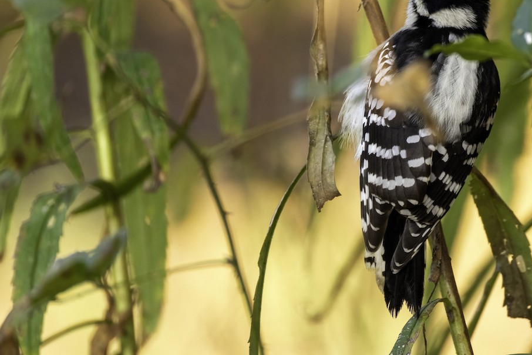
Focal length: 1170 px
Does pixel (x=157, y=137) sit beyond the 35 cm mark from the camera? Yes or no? Yes.
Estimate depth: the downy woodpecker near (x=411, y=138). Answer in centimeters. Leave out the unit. 47.3
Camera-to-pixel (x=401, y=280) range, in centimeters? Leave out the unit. 47.2
